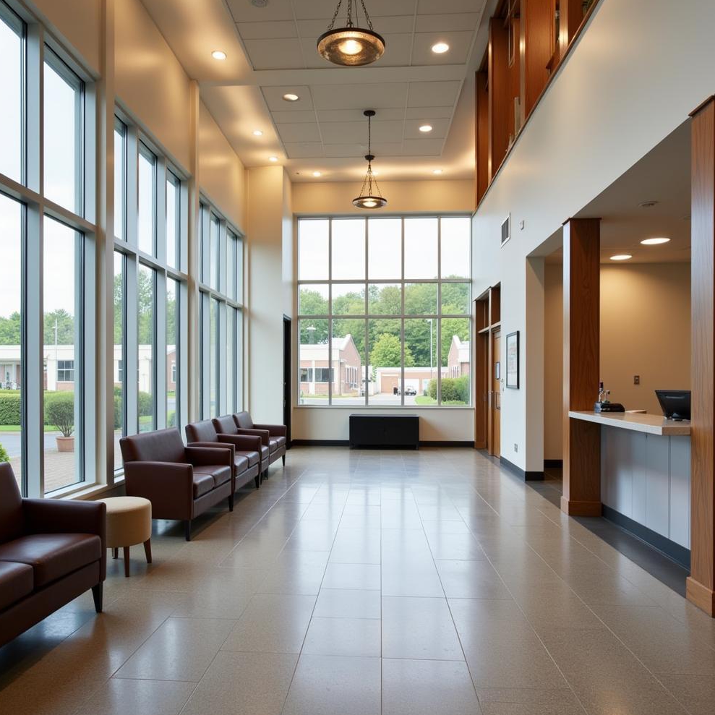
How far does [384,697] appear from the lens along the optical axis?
252 cm

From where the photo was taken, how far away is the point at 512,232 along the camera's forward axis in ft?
26.3

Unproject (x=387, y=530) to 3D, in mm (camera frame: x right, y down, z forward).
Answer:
(279, 1589, 5260)

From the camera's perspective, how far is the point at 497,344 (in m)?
9.64

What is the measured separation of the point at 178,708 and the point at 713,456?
10.2 ft

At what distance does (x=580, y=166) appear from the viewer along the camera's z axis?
5254 mm

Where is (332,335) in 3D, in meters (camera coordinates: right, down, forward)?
(-0.54, -0.48, 12.21)

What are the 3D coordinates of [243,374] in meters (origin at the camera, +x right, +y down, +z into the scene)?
(-2.14, 0.32, 10.73)

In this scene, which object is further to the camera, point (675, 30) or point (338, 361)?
point (338, 361)

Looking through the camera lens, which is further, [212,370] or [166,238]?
[212,370]

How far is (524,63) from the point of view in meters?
6.88

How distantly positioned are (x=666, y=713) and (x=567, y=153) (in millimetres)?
4805

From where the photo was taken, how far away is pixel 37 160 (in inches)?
173

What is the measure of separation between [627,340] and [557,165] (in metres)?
3.64

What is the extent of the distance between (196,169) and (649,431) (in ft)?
21.4

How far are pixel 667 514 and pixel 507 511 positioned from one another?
1.81 meters

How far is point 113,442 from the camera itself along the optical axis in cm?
542

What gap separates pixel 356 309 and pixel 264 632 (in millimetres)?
9408

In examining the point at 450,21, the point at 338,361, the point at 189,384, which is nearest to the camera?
the point at 450,21

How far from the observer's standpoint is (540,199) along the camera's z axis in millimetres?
6558

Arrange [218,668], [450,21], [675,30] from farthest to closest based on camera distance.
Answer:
[450,21]
[675,30]
[218,668]

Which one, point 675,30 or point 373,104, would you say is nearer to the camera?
point 675,30

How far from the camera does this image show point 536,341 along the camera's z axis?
7.28 meters
